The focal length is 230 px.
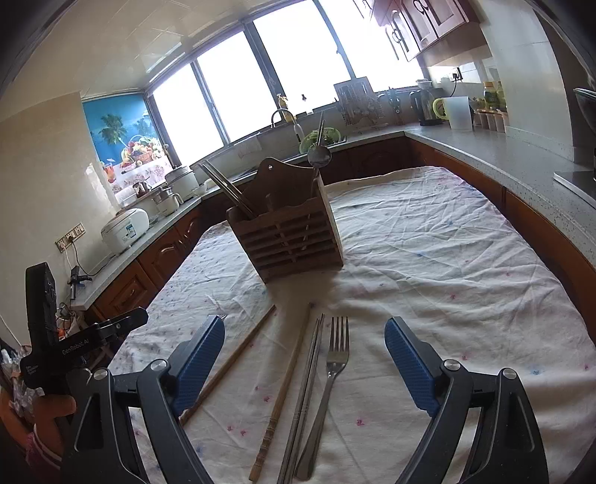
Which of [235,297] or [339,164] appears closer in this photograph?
[235,297]

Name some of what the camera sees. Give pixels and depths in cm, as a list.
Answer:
- fork (328, 384): 19.8 cm
- metal chopsticks (304, 395): 19.5 cm

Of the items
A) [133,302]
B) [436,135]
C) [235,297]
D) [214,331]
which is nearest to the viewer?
[214,331]

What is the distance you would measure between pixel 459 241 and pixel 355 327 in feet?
0.676

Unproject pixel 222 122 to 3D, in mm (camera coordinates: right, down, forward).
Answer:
(-788, -1303, 1877)

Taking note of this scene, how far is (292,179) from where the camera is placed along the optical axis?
0.349m

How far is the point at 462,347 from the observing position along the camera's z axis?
0.168m

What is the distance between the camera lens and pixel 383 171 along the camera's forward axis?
1.211m

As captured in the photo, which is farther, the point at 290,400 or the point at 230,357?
the point at 230,357

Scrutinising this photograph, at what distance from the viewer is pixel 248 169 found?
1.753 metres

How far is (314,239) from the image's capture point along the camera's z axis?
1.103ft

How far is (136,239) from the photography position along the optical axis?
3.972 ft

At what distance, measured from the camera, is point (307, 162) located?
4.143 ft

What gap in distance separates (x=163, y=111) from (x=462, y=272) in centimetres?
285.7

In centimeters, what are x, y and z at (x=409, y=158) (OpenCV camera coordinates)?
(60.7, -55.2, 112.4)

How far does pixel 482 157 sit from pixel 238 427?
0.690 m

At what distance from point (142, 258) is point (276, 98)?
1657mm

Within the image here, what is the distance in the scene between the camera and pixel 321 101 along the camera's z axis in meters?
1.618
